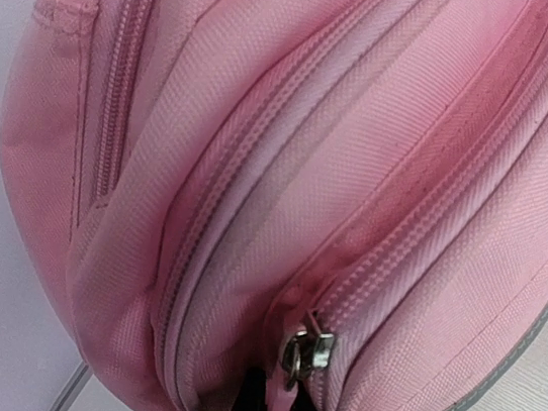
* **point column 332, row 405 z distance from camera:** 7.1 cm
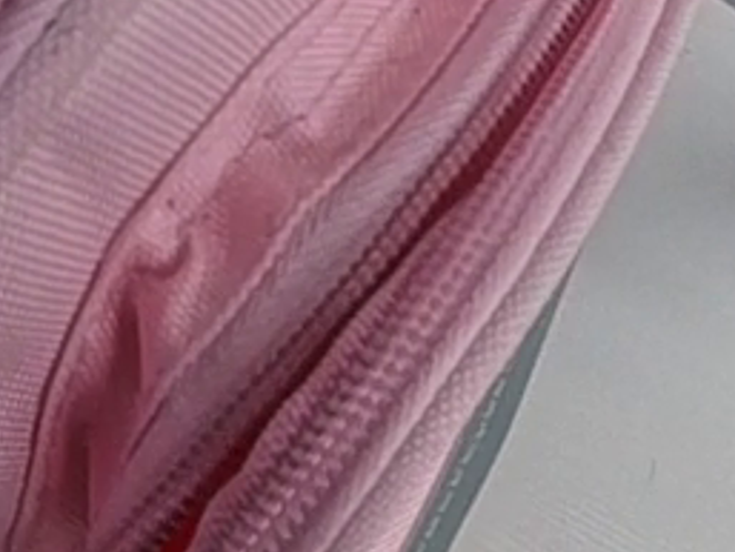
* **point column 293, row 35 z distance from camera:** 9.5 cm
